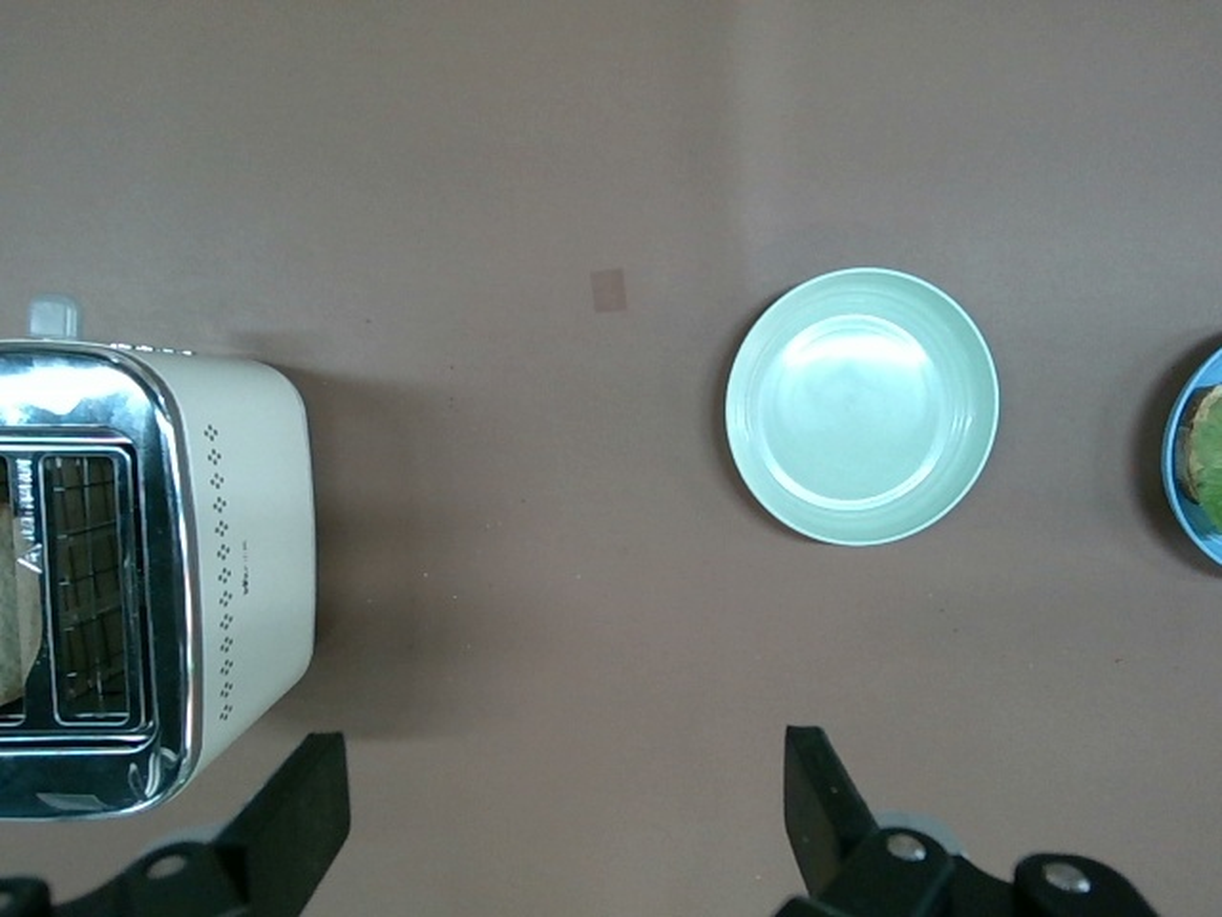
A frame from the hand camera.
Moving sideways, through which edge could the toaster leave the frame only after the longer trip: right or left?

right

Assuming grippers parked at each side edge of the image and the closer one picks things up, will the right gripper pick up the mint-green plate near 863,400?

yes

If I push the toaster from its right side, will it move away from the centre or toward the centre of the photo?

away from the centre

